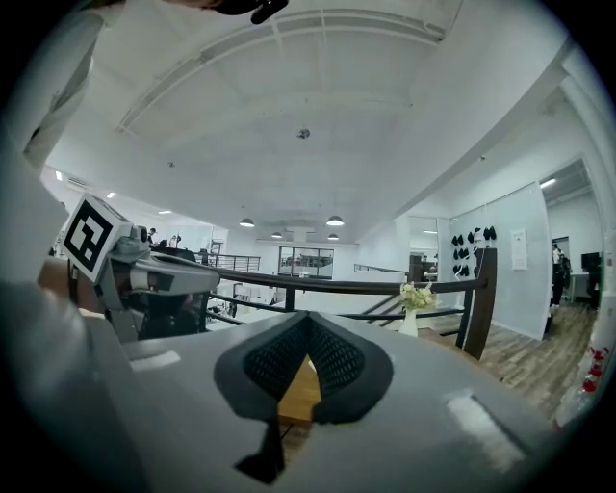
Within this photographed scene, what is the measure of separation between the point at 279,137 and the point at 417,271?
3570 mm

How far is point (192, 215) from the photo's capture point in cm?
428.0

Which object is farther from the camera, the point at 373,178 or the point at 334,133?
the point at 373,178

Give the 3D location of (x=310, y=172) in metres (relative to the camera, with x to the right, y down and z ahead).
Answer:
(0.069, -1.856, 3.663)

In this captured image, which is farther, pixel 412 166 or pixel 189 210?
pixel 189 210

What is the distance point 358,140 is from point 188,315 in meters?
3.626

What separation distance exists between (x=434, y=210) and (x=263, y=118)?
4.367m

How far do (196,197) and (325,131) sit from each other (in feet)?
14.563

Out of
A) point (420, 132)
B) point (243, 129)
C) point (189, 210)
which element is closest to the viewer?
point (420, 132)

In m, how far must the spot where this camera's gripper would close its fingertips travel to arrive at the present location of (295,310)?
0.940

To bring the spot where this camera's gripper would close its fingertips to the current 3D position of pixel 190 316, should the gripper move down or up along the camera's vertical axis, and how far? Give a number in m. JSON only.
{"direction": "down", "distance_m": 0.405}

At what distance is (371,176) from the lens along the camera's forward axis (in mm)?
3657

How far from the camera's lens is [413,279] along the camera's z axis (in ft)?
6.562

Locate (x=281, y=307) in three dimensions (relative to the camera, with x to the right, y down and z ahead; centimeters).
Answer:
(-18.5, 46.1, 96.0)

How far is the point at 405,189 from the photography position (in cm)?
210.6

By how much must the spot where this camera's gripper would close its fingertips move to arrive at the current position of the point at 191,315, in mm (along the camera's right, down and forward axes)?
(-717, 401, 593)

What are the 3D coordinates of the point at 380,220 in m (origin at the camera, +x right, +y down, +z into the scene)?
(1.854, -0.539, 3.447)

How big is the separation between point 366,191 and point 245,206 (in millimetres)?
4263

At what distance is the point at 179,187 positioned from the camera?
11.351 ft

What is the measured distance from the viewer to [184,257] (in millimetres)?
751

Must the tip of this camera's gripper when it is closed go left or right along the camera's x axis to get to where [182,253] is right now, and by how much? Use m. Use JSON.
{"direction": "left", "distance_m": 0.790}

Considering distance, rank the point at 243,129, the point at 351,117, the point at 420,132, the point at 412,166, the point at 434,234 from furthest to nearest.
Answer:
the point at 434,234 > the point at 243,129 > the point at 351,117 > the point at 412,166 > the point at 420,132

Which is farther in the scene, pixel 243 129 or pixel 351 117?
pixel 243 129

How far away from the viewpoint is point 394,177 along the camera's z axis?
2.475m

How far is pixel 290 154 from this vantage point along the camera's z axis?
10.017 feet

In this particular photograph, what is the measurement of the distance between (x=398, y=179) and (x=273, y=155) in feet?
9.015

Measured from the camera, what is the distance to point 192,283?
0.137 metres
